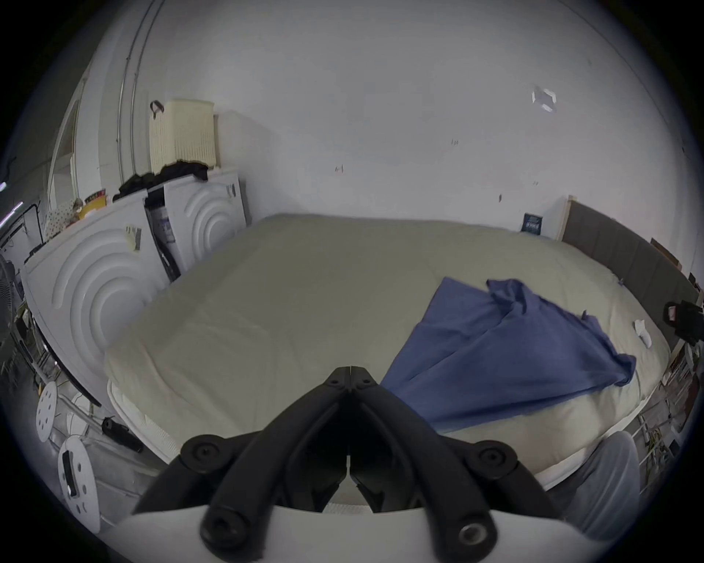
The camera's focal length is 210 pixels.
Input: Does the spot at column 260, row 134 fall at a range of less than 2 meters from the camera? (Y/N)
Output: Y
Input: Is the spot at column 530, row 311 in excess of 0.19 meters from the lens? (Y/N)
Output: Y
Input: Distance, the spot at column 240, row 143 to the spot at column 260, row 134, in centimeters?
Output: 15.3
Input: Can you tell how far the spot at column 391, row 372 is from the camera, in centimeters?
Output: 30.1
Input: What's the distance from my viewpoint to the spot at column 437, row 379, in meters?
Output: 0.279
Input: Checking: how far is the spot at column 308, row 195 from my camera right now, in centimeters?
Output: 114.6
